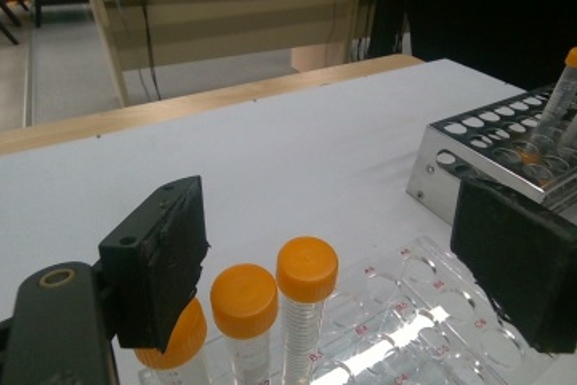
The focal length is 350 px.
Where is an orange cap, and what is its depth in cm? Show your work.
Location: (306, 260)
Opposite edges: (307, 238), (307, 302)
Span in pixels = 302 - 238 = 64 px
Physical span ≈ 2.1 cm
Depth = focal length × physical span / span in pixels = 350 × 2.1 / 64 = 11.5 cm
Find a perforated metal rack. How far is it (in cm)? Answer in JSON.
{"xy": [481, 143], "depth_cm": 27.6}
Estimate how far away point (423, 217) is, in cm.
30.9
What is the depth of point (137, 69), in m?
1.455
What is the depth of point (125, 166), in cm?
35.0
